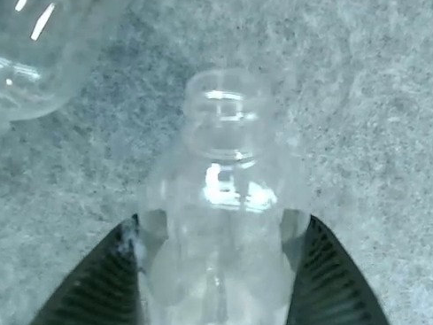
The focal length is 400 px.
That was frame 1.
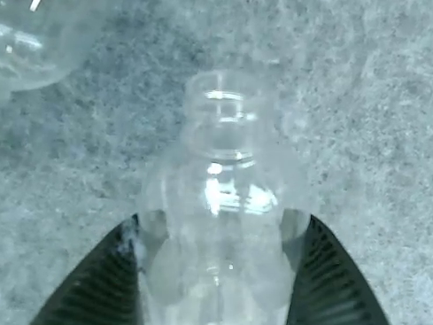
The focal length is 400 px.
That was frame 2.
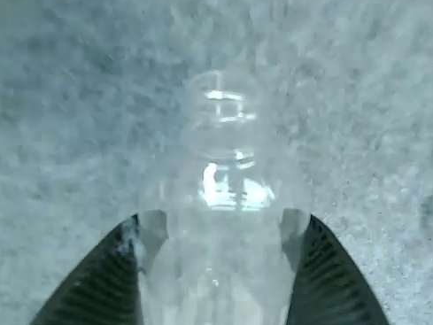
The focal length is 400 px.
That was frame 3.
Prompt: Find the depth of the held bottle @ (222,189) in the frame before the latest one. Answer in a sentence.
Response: The range from the camera to the held bottle @ (222,189) in the frame before the latest one is 13.2 centimetres.

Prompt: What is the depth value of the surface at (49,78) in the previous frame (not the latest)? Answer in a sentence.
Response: The camera sees the surface at (49,78) in the previous frame (not the latest) at a depth of 13.4 centimetres.

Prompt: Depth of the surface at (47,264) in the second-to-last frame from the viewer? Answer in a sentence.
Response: The distance from the camera to the surface at (47,264) in the second-to-last frame comes out to 14.9 centimetres.

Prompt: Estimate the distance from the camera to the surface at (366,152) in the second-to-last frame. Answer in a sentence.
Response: From where the picture was taken, the surface at (366,152) in the second-to-last frame is about 15.0 centimetres away.

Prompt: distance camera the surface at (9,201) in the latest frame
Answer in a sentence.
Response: The surface at (9,201) in the latest frame appears at a camera distance of 16.2 centimetres.

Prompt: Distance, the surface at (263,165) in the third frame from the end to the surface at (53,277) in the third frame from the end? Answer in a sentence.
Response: distance from the surface at (263,165) in the third frame from the end to the surface at (53,277) in the third frame from the end is roughly 8.6 centimetres

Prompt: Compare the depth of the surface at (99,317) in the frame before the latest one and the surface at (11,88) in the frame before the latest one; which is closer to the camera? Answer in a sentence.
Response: Depth-wise, of the surface at (99,317) in the frame before the latest one and the surface at (11,88) in the frame before the latest one, the nearer is the surface at (99,317) in the frame before the latest one.

